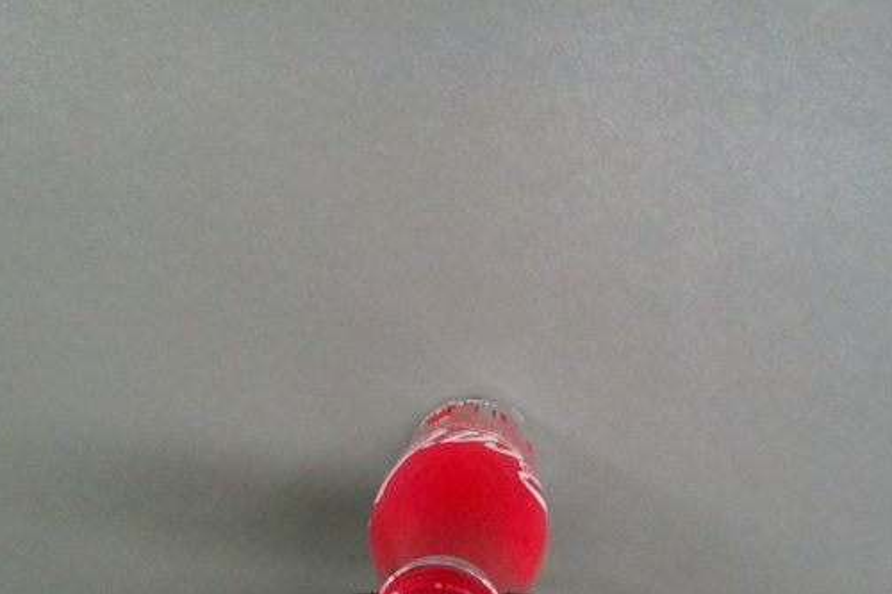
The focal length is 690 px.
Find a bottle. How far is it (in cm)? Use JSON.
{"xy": [459, 514], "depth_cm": 16.1}
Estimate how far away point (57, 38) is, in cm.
28.0
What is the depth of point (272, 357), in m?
0.299
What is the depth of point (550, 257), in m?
0.289
